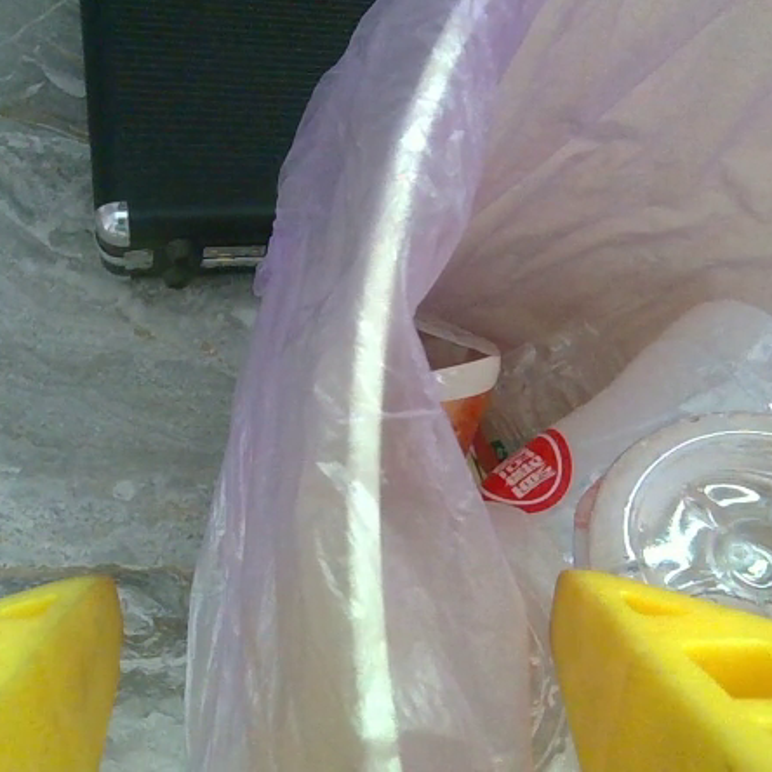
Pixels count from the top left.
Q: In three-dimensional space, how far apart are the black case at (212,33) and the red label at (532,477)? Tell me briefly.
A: About 10.7 inches, straight-line.
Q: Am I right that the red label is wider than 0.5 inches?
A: yes
